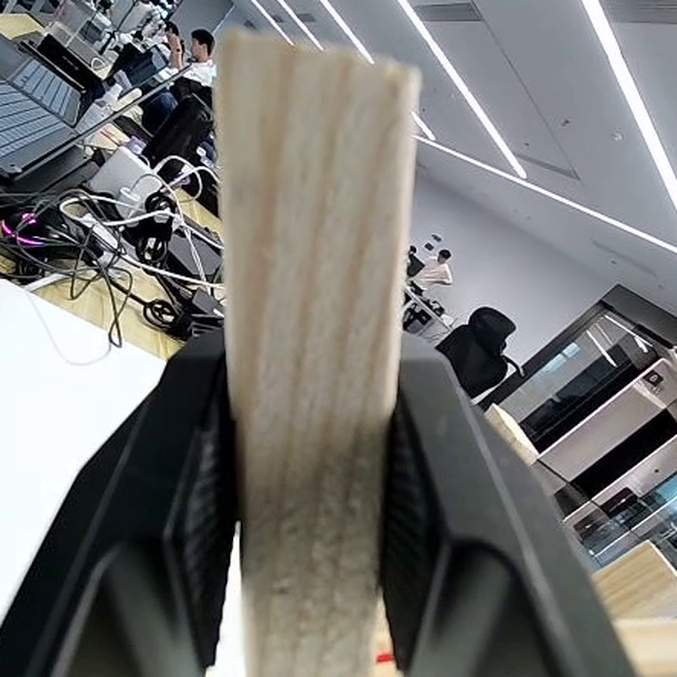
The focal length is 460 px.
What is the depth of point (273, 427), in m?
0.067
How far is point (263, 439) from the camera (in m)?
0.067
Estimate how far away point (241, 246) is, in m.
0.061
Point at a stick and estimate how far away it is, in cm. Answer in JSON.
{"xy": [314, 124], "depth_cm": 5.8}
